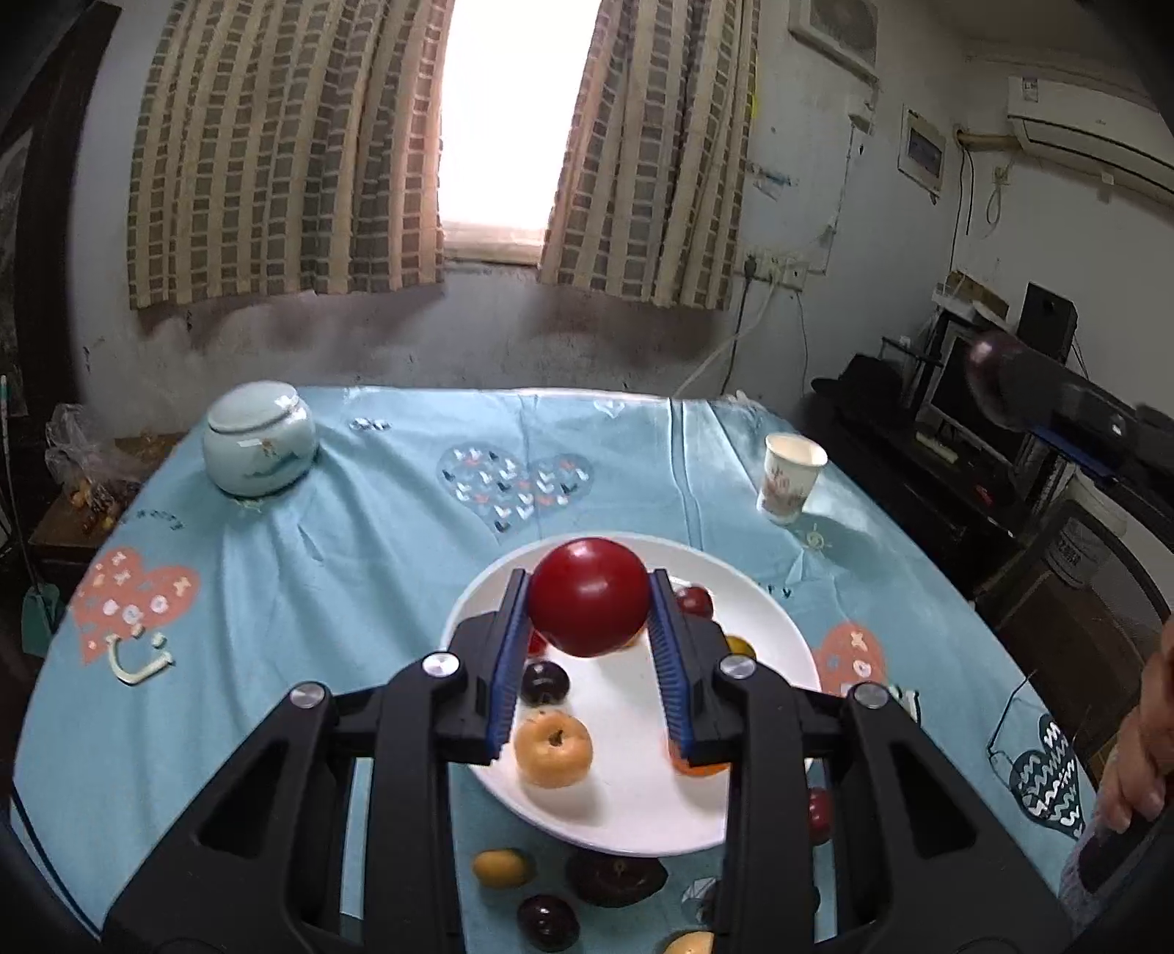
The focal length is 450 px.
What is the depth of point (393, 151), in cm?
66.7
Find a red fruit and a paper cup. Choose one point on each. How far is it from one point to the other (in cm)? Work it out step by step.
Red fruit: pixel (588, 607), depth ≈ 10.2 cm
Paper cup: pixel (788, 478), depth ≈ 44.5 cm
Difference in the image plane ≈ 21.4 cm
Depth difference = 44.5 - 10.2 = 34.3 cm
Distance = √(difference in the image plane² + depth difference²) = √(21.4² + 34.3²) = 40.4 cm
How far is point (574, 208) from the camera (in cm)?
83.5
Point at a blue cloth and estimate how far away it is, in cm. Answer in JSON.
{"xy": [352, 571], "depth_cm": 32.7}
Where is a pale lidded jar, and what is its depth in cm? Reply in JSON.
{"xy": [258, 438], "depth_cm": 35.2}
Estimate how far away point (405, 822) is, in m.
0.040
